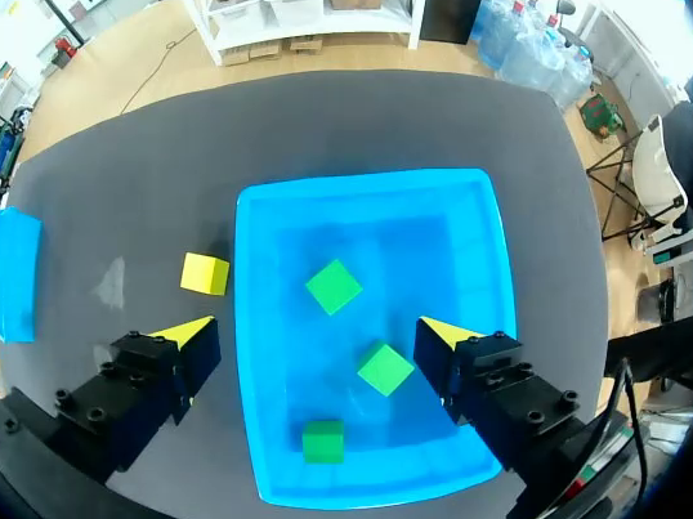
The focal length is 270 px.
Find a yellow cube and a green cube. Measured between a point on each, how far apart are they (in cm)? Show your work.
Yellow cube: at (205, 273), depth ≈ 20.1 cm
Green cube: at (334, 286), depth ≈ 18.3 cm
Gap across the image ≈ 10.2 cm
Depth gap = 20.1 - 18.3 = 1.8 cm
Total distance = √(gap across the image² + depth gap²) = √(10.2² + 1.8²) = 10.4 cm
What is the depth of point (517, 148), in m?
0.239
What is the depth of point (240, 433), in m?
0.188
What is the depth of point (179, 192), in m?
0.259
